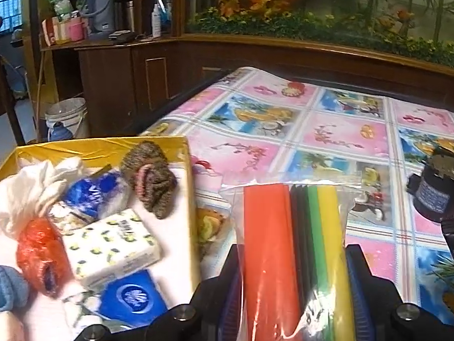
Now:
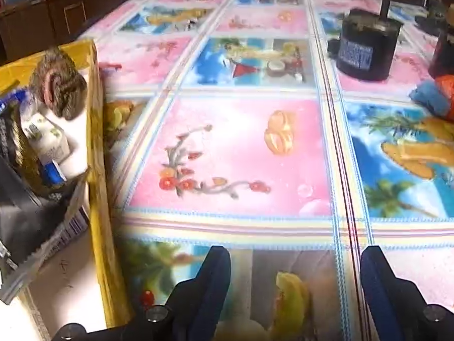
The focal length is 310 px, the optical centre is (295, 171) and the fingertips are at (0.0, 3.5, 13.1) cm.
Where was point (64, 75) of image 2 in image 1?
[158, 174]
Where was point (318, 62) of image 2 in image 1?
[396, 196]
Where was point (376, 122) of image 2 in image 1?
[441, 269]
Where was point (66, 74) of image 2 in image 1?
[161, 174]
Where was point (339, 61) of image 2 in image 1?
[417, 200]
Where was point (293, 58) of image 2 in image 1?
[374, 189]
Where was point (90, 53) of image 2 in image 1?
[184, 151]
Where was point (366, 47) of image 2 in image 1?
[444, 194]
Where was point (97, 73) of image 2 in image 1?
[190, 176]
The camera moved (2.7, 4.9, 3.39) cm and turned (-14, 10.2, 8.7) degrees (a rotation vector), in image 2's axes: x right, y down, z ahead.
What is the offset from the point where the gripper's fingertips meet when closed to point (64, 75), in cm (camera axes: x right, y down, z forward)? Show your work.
Same point in image 1: (158, 174)
Lens distortion: too large to triangulate
Estimated depth ~ 21.1 cm
Right of the camera ~ -20.8 cm
Down from the camera ~ -8.6 cm
Offset = (right, down, depth) - fingertips = (-20.8, -8.6, 21.1) - (0.0, 3.5, 13.1) = (-20.8, -12.1, 8.0) cm
Is that point where the fingertips would close? no
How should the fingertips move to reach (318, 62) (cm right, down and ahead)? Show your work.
Same point in image 1: (396, 196)
Lens distortion: too large to triangulate
Estimated depth ~ 32.7 cm
Right of the camera ~ 2.5 cm
Down from the camera ~ -12.0 cm
Offset = (right, down, depth) - fingertips = (2.5, -12.0, 32.7) - (0.0, 3.5, 13.1) = (2.5, -15.5, 19.6) cm
Is that point where the fingertips would close? no
